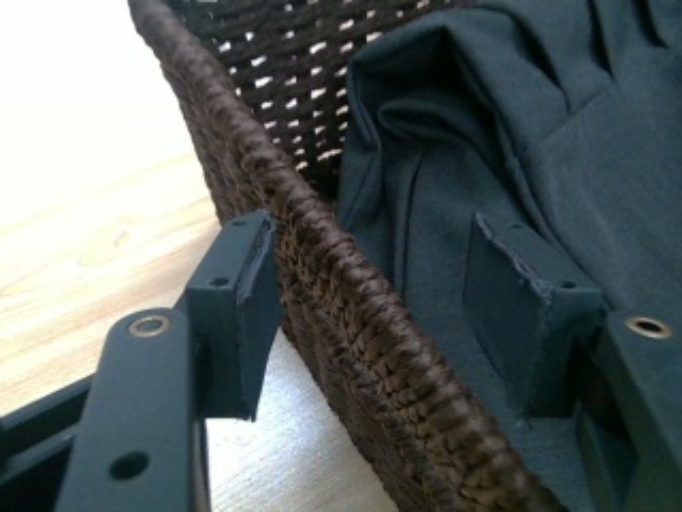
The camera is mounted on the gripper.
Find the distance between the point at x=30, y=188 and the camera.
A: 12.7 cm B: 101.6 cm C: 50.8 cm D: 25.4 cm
D
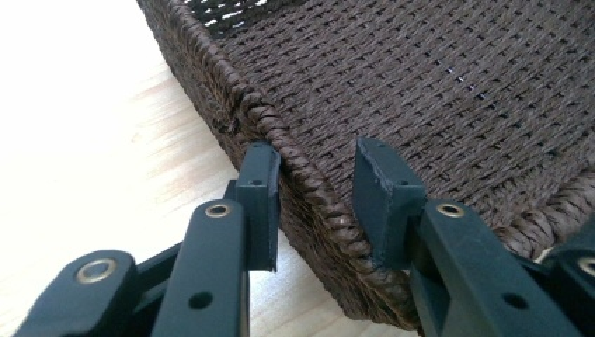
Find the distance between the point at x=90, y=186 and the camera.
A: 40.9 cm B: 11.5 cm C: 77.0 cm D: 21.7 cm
D
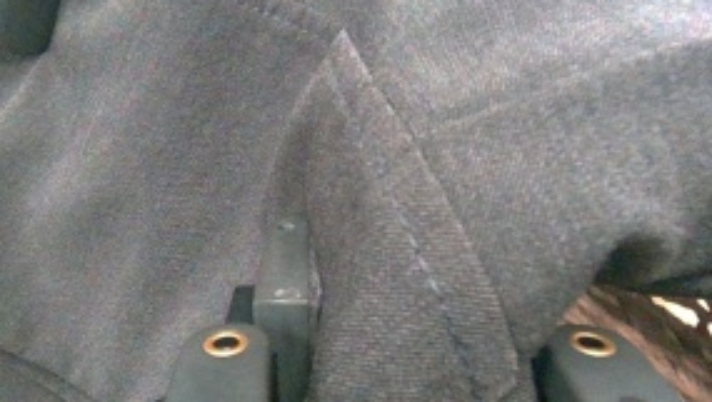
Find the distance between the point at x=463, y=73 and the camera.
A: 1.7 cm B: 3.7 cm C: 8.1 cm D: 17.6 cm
C
